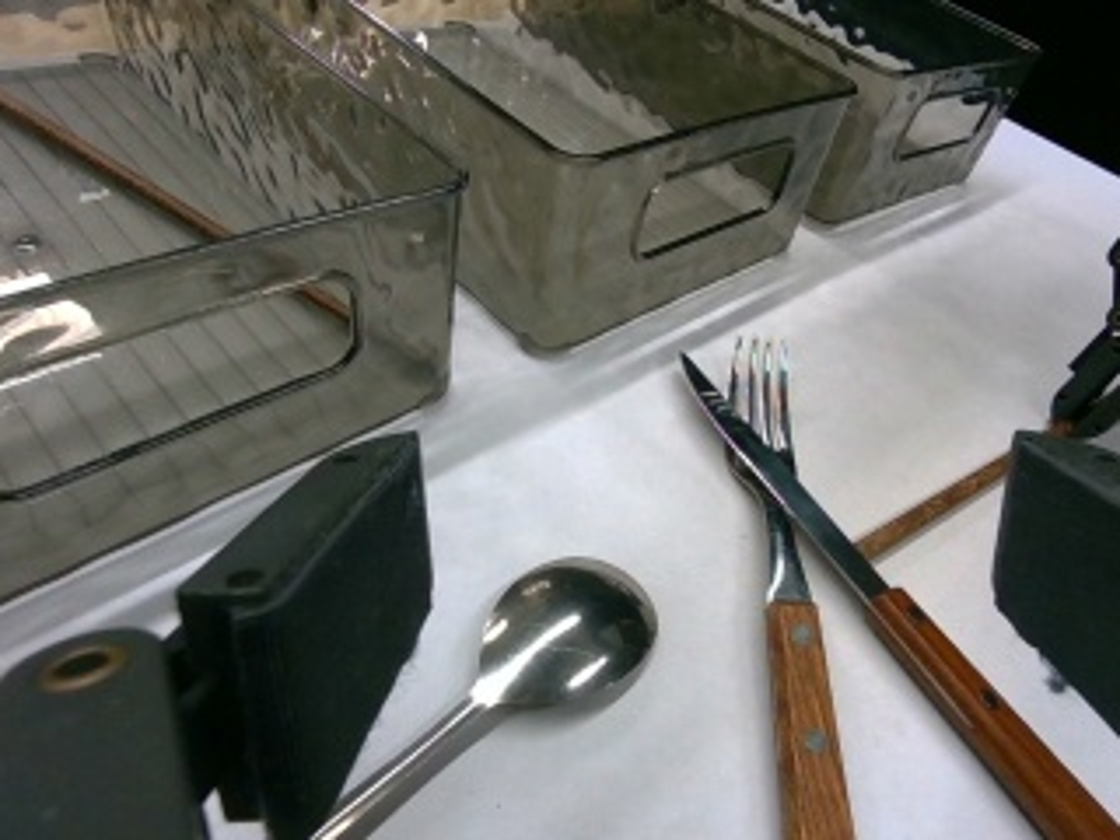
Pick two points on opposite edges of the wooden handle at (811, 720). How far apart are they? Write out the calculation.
Physical size: about 1.5 cm
Edges: (776, 724), (835, 718)
Size in the image = sqrt((835 - 776)^2 + (724 - 718)^2) = 59 px
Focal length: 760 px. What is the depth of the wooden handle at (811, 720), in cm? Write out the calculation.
Depth = focal length * physical size / size in the image = 760 * 1.5 / 59 = 19.3 cm
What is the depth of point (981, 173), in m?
0.465
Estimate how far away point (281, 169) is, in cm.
26.3
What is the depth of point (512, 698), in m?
0.177
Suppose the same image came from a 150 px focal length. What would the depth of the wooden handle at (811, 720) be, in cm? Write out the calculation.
Depth = focal length * physical size / size in the image = 150 * 1.5 / 59 = 3.8 cm
